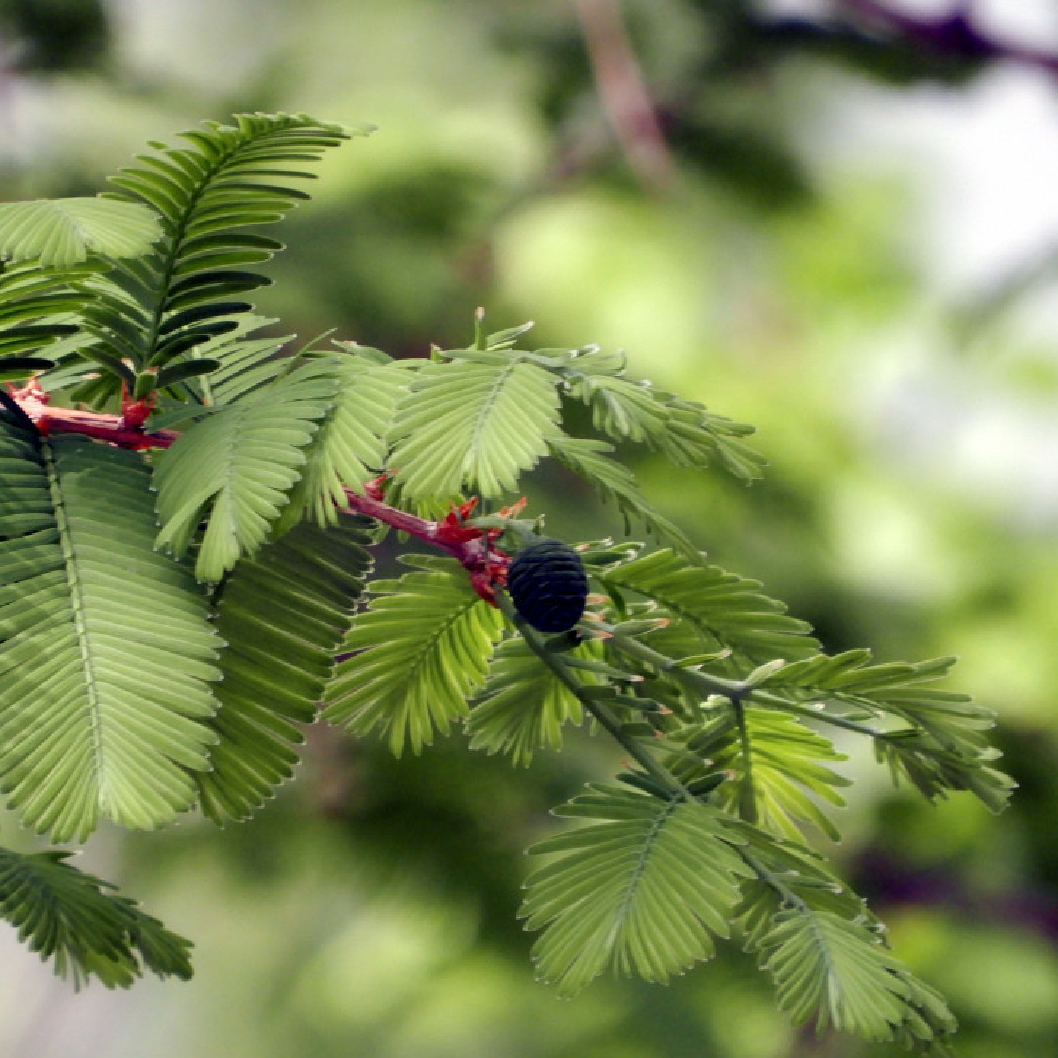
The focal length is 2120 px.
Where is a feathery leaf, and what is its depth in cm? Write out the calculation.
Position in the image: (276, 659)
Edge pixels: (222, 819), (321, 531)
Apparent size = √((321 − 222)² + (819 − 531)²) = 305 px
True size ≈ 5.6 cm
Depth = focal length × true size / apparent size = 2120 × 5.6 / 305 = 38.9 cm
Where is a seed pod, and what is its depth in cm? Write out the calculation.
Position in the image: (548, 585)
Edge pixels: (537, 541), (561, 631)
Apparent size = √((561 − 537)² + (631 − 541)²) = 93 px
True size ≈ 1.7 cm
Depth = focal length × true size / apparent size = 2120 × 1.7 / 93 = 38.8 cm
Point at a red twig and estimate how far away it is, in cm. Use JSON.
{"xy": [136, 437], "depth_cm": 40.0}
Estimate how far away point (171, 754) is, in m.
0.36
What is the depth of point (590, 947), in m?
0.37
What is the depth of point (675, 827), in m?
0.38
